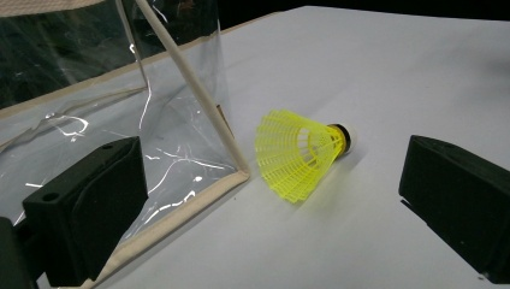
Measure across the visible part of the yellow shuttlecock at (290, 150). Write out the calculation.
Real span ≈ 6.0 cm
Opposite edges: (265, 179), (317, 121)
Apparent span = √((317 - 265)² + (179 - 121)²) = 78 px
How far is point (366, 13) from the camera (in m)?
0.56
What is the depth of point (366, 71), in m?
0.34
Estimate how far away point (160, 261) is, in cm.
15.6
